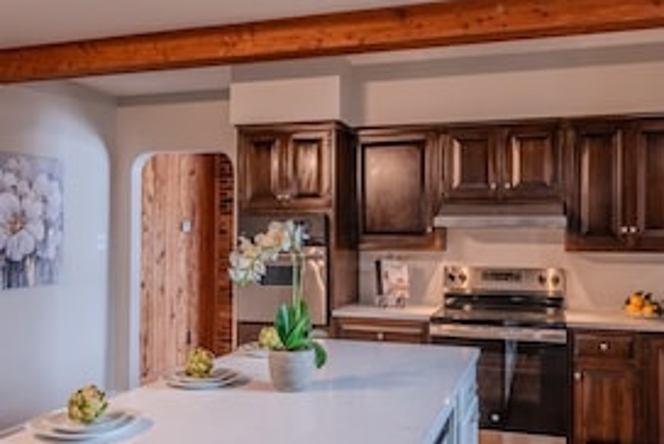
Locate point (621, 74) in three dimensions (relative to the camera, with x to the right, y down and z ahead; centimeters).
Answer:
(182, -93, 433)

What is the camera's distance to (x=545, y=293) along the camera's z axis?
4459 mm

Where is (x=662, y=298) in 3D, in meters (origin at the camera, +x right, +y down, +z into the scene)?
(2.08, 0.49, 4.33)

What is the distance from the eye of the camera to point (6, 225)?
171 inches

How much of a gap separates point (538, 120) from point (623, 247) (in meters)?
0.93

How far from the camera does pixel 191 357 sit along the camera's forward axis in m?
2.30

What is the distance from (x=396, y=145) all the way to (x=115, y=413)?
123 inches

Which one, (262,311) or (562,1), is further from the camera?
(262,311)

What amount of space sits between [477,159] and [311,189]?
3.57 feet

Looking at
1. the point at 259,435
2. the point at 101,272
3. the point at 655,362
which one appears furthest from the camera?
the point at 101,272

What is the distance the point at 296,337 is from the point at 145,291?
4.20m

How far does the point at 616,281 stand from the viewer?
4.41 meters

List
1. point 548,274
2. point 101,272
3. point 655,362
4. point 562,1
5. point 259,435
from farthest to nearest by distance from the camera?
point 101,272, point 548,274, point 655,362, point 562,1, point 259,435

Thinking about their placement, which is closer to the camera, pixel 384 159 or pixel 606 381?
pixel 606 381

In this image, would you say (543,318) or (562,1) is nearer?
(562,1)

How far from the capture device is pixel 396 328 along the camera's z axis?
165 inches

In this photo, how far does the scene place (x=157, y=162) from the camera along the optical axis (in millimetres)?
6328

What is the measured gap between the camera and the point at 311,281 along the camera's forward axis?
170 inches

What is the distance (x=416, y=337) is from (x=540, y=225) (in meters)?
1.06

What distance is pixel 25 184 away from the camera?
14.8ft

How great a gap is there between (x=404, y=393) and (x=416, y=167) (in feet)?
8.53

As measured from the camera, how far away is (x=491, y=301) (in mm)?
4488

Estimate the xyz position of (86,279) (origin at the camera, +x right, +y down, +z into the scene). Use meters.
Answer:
(-1.91, 0.45, 5.20)
